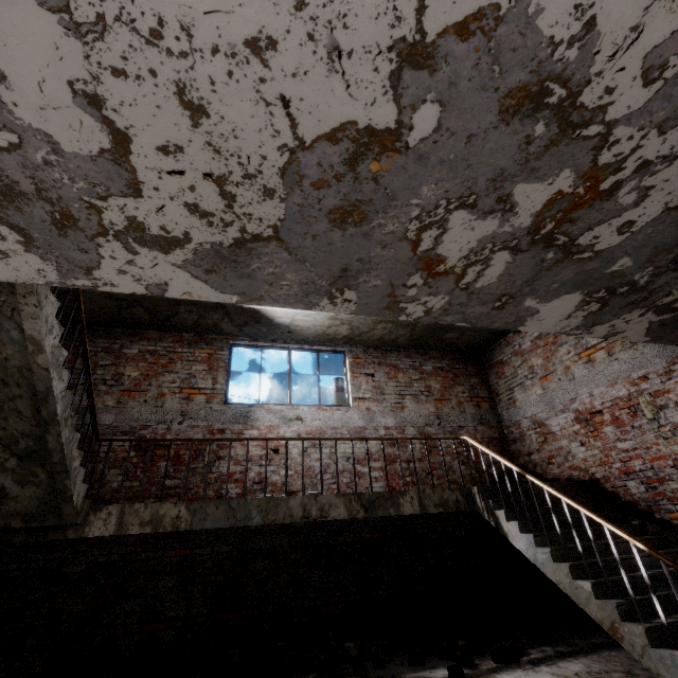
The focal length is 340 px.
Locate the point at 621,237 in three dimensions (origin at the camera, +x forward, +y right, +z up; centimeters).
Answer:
(264, 220, 79)

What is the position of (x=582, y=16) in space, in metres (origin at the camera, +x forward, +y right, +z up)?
(1.44, 1.03, 1.37)

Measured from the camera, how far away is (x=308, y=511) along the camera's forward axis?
4.57m

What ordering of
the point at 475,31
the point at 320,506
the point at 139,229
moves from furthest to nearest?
the point at 320,506, the point at 139,229, the point at 475,31

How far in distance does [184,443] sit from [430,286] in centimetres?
519

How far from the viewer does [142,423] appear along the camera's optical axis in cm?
599

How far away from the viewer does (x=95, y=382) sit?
6.11 metres

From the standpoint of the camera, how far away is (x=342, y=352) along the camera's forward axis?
7941mm

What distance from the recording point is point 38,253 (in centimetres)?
238

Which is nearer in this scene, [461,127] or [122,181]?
[461,127]

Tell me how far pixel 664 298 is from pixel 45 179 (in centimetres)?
524

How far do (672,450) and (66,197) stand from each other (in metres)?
7.40

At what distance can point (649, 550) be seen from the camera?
121 inches

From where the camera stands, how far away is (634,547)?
3.23 meters

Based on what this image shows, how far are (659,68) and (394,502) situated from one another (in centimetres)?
499

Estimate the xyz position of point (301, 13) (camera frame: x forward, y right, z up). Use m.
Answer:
(1.37, -0.15, 1.31)

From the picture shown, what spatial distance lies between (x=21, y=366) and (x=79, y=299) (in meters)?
0.91

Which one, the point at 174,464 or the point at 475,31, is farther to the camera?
the point at 174,464

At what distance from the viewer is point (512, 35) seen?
148 centimetres

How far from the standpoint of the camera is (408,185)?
6.90 feet

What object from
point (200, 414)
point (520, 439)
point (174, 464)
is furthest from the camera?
point (520, 439)

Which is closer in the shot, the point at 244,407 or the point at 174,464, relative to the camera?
the point at 174,464

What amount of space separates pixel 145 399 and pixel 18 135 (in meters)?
5.33
